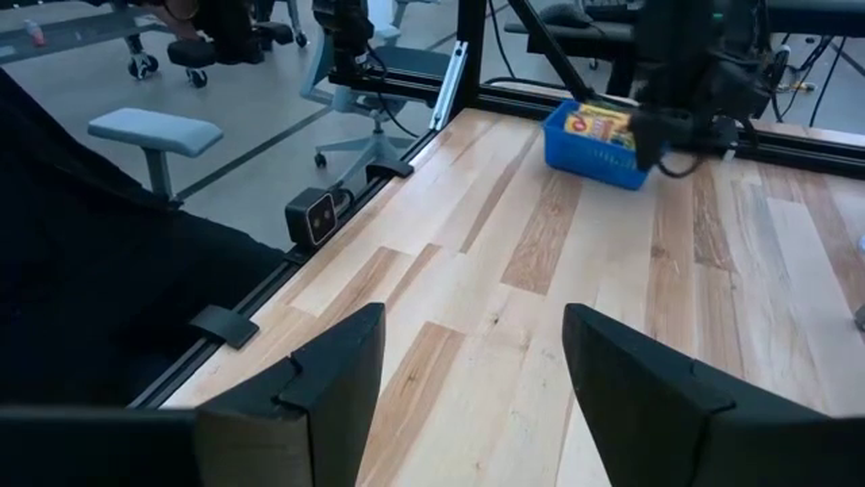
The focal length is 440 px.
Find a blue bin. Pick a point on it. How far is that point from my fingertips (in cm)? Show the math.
Where the fingertips would meet: pixel (476, 320), depth ≈ 10.9 cm
Blue bin: pixel (577, 154), depth ≈ 57.2 cm
Forward = object depth - fingertip depth = 57.2 - 10.9 = 46.3 cm
Right of the fingertips ≈ 17.7 cm
Down from the fingertips ≈ -13.7 cm
Distance = √(forward² + right² + down²) = √(46.3² + 17.7² + (-13.7)²) = 51.4 cm
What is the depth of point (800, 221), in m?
0.52
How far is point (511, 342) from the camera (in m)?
0.37
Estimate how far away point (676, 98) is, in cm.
44.2
